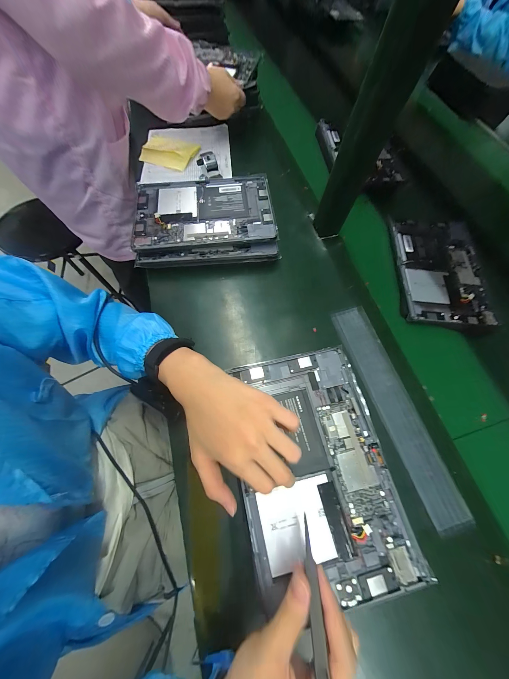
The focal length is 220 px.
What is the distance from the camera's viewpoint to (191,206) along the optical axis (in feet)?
1.456

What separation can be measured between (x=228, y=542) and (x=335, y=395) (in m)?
0.226

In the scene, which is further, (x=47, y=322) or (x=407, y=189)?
(x=407, y=189)

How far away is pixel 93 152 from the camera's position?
47.4 centimetres

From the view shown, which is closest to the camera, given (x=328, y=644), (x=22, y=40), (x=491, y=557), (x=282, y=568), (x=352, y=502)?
(x=328, y=644)

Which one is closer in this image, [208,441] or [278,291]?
[208,441]

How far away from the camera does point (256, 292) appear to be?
406mm

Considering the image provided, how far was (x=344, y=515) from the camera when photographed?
0.242 m

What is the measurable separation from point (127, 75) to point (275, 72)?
493 mm

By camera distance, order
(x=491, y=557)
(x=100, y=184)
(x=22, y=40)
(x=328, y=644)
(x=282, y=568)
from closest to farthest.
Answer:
(x=328, y=644) → (x=282, y=568) → (x=491, y=557) → (x=22, y=40) → (x=100, y=184)

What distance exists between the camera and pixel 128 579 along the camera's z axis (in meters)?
0.317

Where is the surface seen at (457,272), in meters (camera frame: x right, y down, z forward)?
(0.402, -0.132, 0.440)

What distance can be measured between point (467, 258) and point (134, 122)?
2.961 feet

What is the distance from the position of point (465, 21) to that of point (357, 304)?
138.4cm

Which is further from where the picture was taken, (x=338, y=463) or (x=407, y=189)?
(x=407, y=189)

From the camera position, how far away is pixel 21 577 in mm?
185

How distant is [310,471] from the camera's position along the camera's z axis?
0.833ft

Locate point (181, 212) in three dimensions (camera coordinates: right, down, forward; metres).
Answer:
(-0.144, -0.250, 0.435)

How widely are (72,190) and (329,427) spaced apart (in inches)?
28.98

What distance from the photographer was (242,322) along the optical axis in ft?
1.261

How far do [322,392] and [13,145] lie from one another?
75.1 cm

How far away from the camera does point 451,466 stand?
0.311 metres

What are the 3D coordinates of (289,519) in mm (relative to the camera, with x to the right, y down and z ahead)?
(37, 193, 237)
